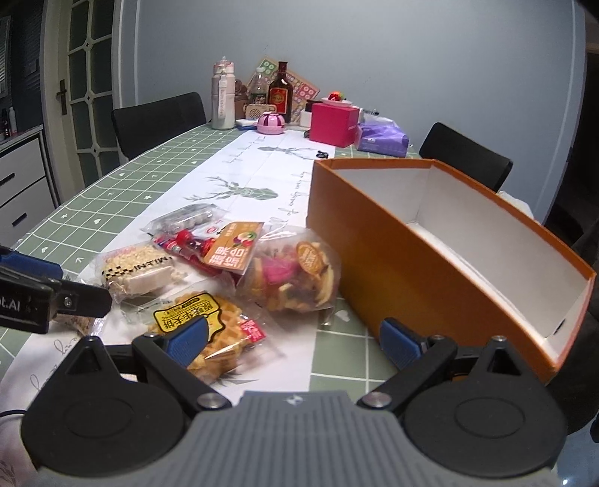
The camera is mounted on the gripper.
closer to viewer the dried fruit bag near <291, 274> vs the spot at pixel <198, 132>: The dried fruit bag near <291, 274>.
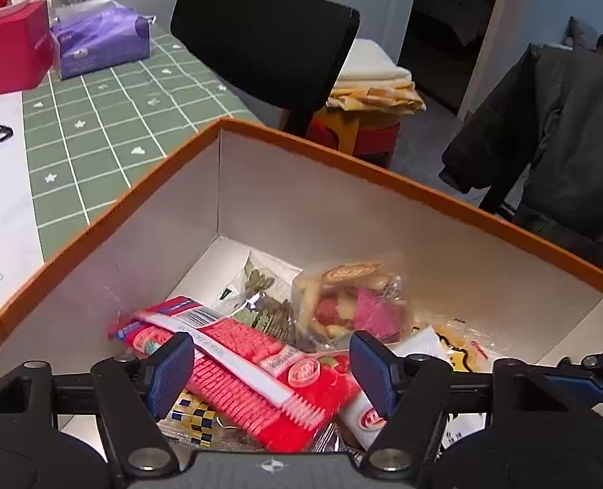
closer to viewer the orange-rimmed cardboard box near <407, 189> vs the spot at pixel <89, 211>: The orange-rimmed cardboard box near <407, 189>.
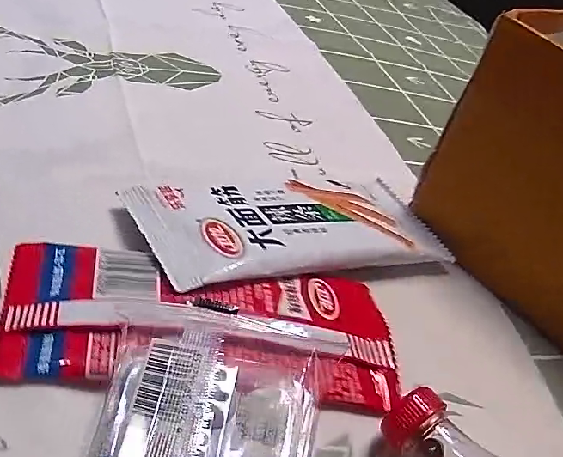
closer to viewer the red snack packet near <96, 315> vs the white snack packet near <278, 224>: The red snack packet.
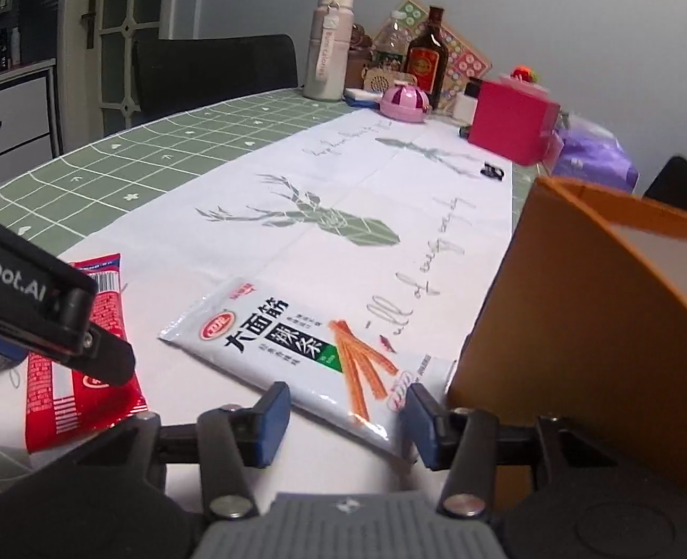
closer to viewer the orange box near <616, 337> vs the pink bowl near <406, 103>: The orange box.
